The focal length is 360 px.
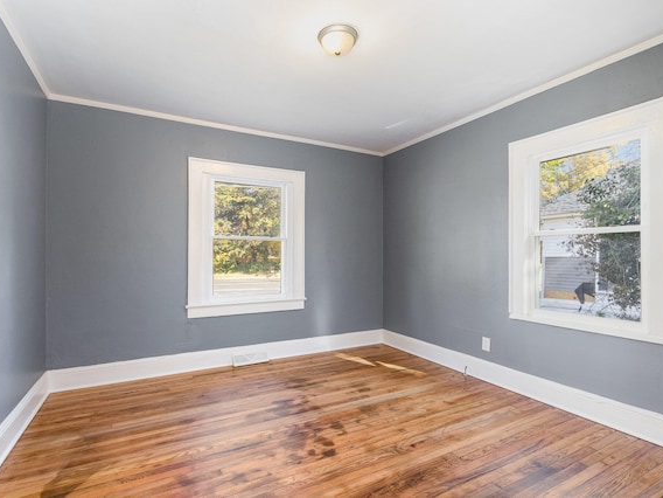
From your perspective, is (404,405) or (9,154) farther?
(404,405)

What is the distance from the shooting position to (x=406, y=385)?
11.0 feet

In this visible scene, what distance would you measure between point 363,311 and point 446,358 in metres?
1.27

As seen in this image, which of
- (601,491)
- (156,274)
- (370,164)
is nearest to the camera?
(601,491)

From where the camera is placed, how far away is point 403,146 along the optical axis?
4.61 m

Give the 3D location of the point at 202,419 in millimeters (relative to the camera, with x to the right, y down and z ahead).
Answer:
(-963, 1264, 2620)

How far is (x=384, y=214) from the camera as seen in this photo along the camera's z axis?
4.97 meters

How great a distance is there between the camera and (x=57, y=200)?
317 centimetres

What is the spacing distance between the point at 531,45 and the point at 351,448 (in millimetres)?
2936

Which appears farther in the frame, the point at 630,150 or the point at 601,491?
the point at 630,150

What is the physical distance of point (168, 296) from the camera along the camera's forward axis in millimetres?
3611

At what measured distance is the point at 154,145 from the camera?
3.57 metres

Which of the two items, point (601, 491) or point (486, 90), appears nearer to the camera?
point (601, 491)

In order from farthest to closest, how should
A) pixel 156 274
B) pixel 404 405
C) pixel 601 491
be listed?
pixel 156 274, pixel 404 405, pixel 601 491

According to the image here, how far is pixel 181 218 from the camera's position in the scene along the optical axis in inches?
145

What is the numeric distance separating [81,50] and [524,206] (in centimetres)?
372

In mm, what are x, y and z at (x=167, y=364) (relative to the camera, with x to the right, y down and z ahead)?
(-1669, 1167, 3564)

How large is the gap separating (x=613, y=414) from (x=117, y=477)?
10.7 ft

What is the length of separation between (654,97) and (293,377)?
3597 millimetres

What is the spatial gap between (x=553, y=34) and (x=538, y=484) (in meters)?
2.71

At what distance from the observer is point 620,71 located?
259 cm

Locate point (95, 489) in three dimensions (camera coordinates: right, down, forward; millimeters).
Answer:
(-1235, 1251, 1823)

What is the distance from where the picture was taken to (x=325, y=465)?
2.07 metres
